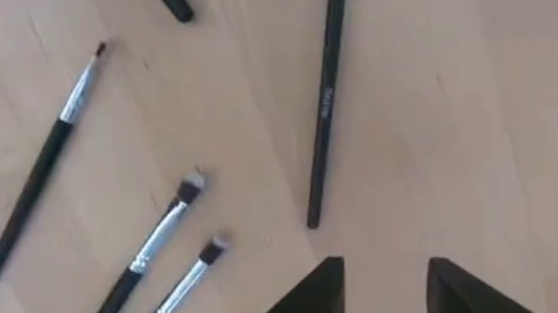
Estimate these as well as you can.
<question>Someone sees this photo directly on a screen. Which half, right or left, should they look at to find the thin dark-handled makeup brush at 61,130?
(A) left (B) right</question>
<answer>(A)</answer>
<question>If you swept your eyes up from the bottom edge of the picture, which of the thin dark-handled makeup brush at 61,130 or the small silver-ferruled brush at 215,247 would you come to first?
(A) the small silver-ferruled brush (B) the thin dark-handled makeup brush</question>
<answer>(A)</answer>
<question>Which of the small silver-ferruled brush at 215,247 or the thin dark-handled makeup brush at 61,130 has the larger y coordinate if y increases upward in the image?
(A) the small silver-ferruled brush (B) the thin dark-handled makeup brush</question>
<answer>(B)</answer>
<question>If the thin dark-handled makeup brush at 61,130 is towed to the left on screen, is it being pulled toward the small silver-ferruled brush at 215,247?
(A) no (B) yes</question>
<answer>(A)</answer>
